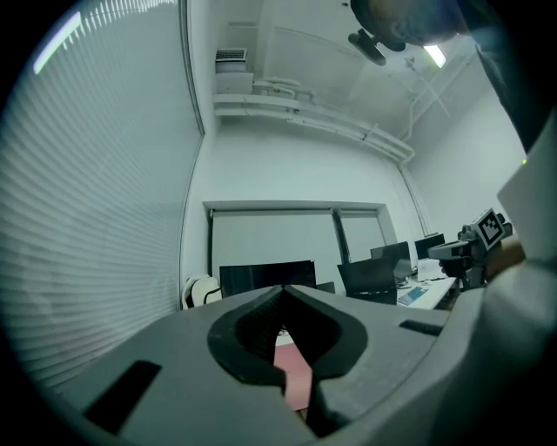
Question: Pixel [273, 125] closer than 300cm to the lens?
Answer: Yes

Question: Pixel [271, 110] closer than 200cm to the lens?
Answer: Yes

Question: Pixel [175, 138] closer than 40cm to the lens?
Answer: No

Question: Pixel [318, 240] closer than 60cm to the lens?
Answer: No

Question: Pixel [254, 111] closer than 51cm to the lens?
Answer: No

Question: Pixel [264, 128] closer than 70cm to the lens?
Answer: No

